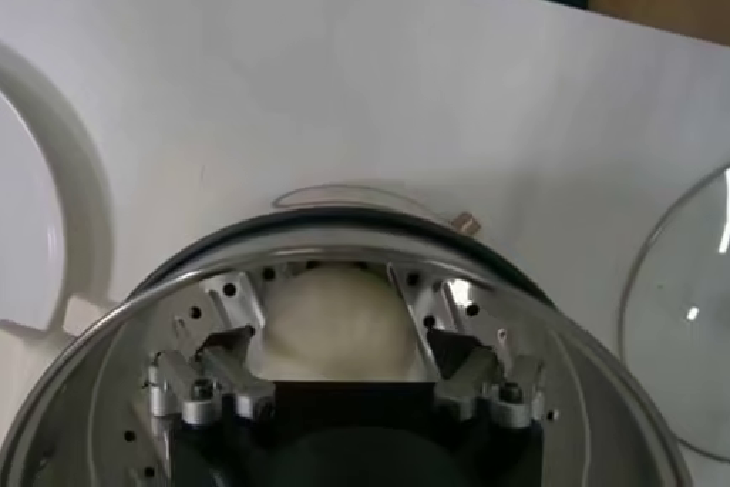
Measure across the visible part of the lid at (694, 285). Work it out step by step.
Real size ≈ 22.7 cm
Edges: (694, 187), (694, 449)
Size in pixels = 449 − 187 = 262 px
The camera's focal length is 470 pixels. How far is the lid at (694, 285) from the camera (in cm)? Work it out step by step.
Depth = focal length × real size / size in pixels = 470 × 22.7 / 262 = 40.7 cm
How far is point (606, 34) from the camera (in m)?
0.349
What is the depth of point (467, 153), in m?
0.370
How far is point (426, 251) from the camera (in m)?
0.194
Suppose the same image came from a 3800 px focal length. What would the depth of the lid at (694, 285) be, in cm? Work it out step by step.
Depth = focal length × real size / size in pixels = 3800 × 22.7 / 262 = 329.2 cm
